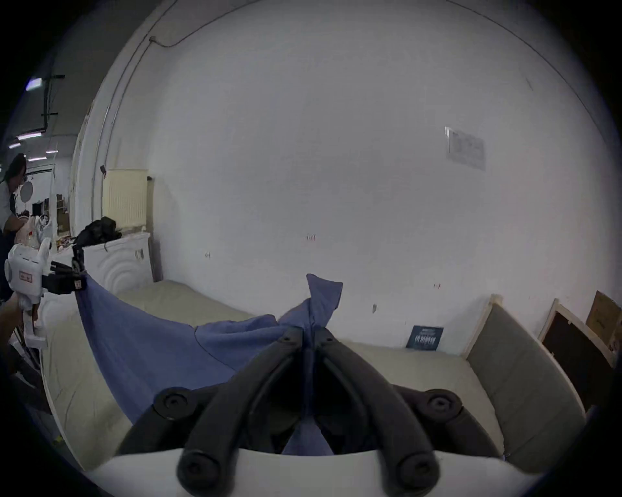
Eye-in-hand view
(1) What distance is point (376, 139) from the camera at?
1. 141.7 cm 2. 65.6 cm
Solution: 2
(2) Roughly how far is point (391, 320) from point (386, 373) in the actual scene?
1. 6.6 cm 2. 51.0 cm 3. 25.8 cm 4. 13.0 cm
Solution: 3
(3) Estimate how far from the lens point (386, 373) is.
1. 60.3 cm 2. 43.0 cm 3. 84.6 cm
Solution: 1
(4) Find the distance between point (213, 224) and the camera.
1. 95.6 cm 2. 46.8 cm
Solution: 1
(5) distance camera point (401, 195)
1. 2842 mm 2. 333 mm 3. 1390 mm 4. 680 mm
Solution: 4
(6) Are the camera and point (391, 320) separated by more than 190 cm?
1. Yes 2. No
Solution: 2
